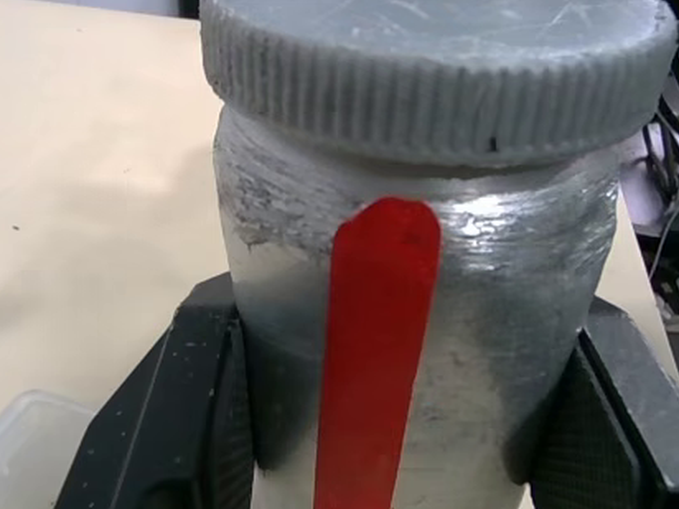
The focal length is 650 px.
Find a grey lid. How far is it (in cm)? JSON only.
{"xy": [388, 50], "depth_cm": 5.3}
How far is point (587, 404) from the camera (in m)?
0.069
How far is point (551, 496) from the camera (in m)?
0.079
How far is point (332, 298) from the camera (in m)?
0.062
